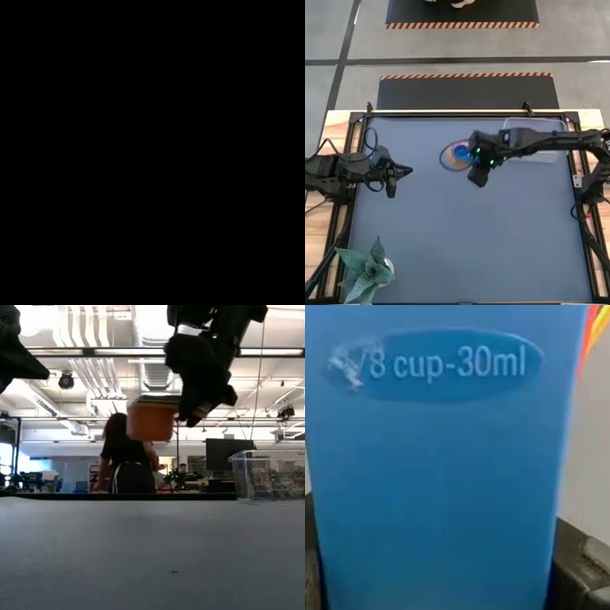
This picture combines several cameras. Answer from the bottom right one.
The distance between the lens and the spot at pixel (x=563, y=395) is 6.3 cm.
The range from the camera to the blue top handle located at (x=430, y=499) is 6.9 cm.
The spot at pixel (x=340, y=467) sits 6.6 cm from the camera.
